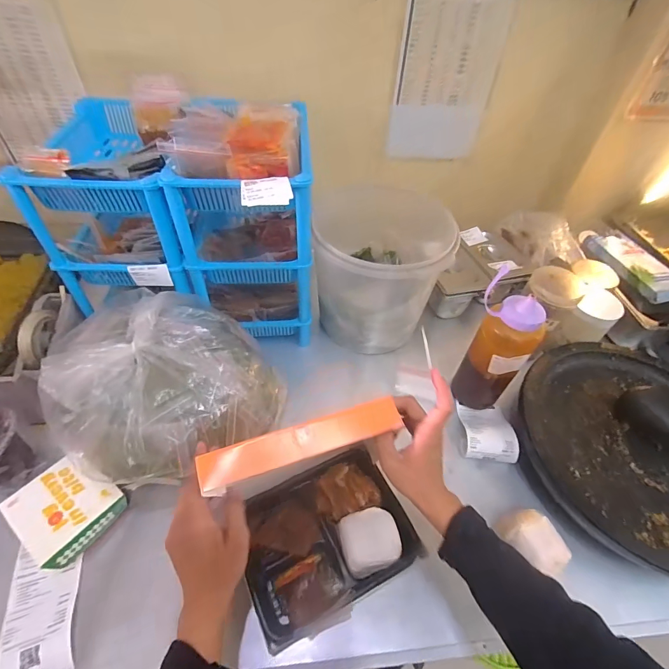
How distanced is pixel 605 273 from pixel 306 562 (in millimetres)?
749

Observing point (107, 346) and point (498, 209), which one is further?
point (498, 209)

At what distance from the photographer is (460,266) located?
786 millimetres

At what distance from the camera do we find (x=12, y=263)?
798 mm

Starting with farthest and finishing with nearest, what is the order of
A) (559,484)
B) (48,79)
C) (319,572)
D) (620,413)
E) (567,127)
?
(567,127) → (48,79) → (620,413) → (559,484) → (319,572)

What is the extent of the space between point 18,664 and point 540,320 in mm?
743

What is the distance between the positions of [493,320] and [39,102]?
3.163ft

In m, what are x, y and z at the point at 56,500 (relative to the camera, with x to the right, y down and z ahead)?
(-0.356, 0.212, 0.482)

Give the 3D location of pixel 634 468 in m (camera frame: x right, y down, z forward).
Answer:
(0.457, 0.205, 0.572)

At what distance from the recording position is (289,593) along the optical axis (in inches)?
18.09

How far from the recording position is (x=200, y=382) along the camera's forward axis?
1.555 ft

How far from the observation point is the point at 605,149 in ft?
2.754

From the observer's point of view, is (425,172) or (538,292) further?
(425,172)

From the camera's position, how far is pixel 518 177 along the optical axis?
36.13 inches

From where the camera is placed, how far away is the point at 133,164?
1.720 ft

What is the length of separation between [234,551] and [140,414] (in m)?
0.201

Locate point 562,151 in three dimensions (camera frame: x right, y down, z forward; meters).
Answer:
(0.532, -0.427, 0.877)

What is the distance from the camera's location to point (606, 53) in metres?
0.756

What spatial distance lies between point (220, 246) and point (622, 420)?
2.397ft

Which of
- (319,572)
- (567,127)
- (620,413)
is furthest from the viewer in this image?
(567,127)

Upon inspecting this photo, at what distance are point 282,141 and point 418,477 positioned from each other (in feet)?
1.431

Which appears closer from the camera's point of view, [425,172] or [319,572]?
[319,572]

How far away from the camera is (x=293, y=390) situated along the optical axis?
27.39 inches
